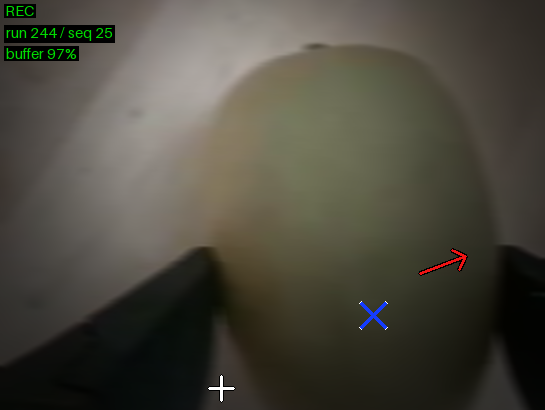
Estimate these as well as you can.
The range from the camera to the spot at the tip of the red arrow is 9.4 cm.
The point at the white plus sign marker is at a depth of 12.3 cm.
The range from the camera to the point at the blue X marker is 9.0 cm.
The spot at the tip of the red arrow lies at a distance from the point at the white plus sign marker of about 5.8 cm.
